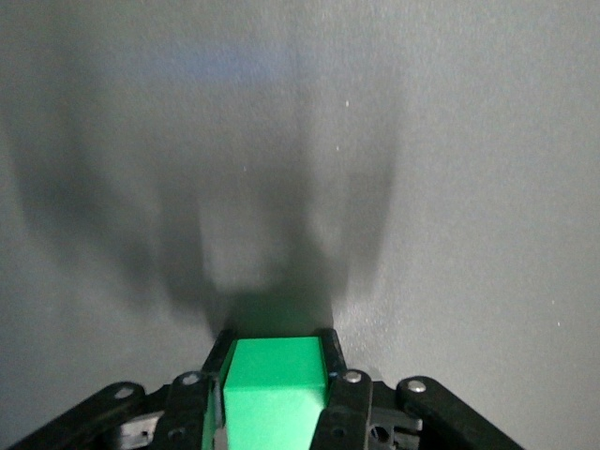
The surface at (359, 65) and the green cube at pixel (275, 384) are 11 cm apart.
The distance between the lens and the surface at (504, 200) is 14 cm.
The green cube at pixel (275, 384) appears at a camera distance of 12 cm.
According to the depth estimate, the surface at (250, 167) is 13 cm from the camera.
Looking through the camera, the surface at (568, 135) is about 13 cm away.
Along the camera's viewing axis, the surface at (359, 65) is 12 cm out.
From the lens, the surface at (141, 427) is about 10 cm away.
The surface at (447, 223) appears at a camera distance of 14 cm.
